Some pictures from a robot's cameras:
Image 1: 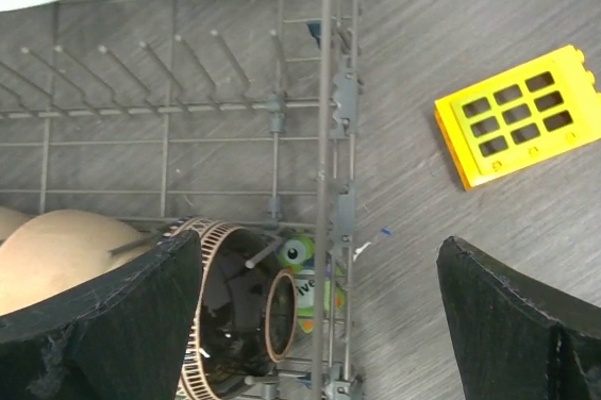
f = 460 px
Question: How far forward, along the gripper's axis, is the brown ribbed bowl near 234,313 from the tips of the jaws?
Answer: 1.9 cm

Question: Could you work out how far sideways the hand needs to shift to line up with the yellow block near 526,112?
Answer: Right by 13.2 cm

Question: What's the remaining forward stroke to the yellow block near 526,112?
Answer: 14.9 cm

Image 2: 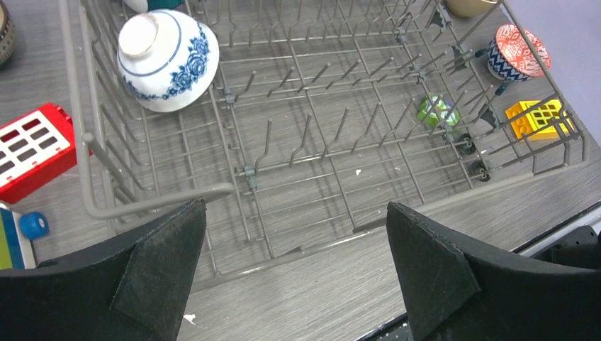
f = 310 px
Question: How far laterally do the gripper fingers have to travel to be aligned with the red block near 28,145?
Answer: Left by 28.4 cm

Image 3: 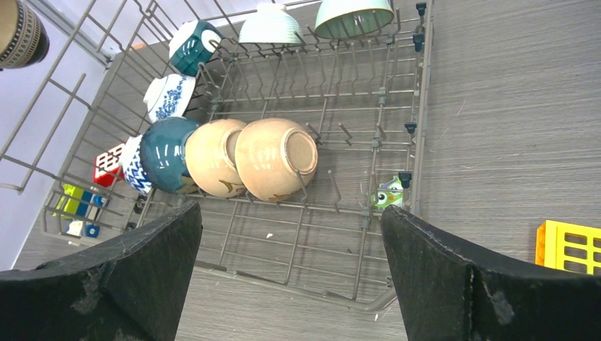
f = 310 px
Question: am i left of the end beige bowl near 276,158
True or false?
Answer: False

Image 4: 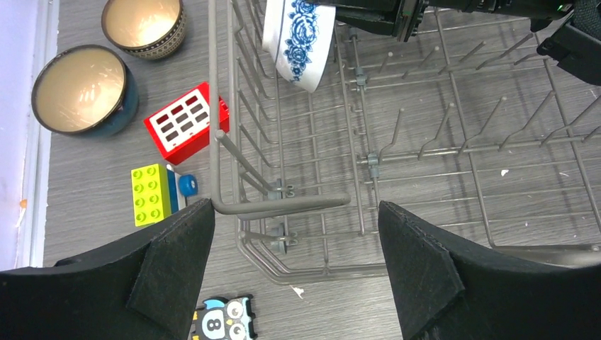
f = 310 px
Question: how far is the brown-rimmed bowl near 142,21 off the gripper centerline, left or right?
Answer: Left by 21.9 cm

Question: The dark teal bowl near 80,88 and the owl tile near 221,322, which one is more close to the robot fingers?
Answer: The owl tile

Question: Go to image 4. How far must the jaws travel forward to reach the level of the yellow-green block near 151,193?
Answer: 11.1 cm

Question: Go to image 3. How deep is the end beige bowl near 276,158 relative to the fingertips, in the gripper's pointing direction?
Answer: 16.7 cm

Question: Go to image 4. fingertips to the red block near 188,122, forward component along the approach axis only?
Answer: 21.2 cm

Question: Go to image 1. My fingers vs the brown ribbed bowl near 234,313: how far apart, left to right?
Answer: Left by 4.4 cm

